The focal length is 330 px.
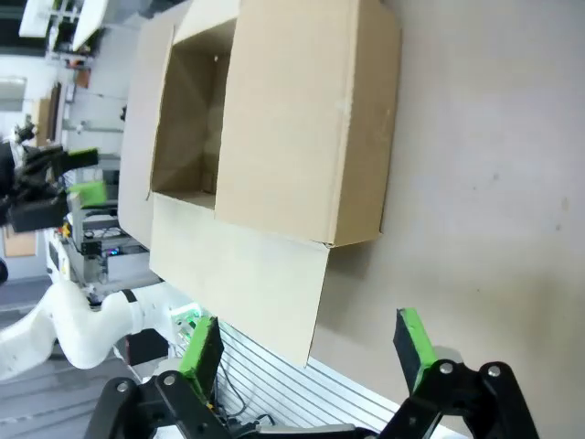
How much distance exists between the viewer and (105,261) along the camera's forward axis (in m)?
2.091

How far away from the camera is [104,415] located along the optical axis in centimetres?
7.3

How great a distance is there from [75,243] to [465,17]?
2.245m

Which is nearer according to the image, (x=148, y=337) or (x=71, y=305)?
(x=71, y=305)

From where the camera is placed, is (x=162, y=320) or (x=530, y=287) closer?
(x=530, y=287)

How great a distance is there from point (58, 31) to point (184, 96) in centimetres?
458.4

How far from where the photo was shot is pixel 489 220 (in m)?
0.285

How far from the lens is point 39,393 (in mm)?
2702

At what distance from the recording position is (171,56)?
0.461 meters

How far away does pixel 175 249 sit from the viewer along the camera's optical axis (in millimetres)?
463

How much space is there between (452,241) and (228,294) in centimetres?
26.1

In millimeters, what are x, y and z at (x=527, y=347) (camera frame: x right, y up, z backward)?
(239, -123, -260)

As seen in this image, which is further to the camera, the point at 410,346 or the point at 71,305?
the point at 71,305

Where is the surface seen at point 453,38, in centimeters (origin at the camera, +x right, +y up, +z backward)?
(17.0, 19.9, -28.2)

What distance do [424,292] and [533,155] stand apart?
184 millimetres

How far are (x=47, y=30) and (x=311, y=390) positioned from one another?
501.4 cm

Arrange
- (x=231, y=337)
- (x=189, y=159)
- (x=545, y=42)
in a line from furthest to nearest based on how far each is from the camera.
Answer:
(x=231, y=337), (x=189, y=159), (x=545, y=42)

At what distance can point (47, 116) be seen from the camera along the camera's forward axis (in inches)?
64.35

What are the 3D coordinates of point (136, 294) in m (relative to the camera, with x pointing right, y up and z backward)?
(-0.391, -0.170, -0.751)

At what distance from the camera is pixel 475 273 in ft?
0.976

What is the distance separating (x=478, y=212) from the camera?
29.2 centimetres

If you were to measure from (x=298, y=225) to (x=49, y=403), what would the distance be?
13.821ft

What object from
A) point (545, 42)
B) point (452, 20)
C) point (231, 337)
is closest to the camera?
point (545, 42)
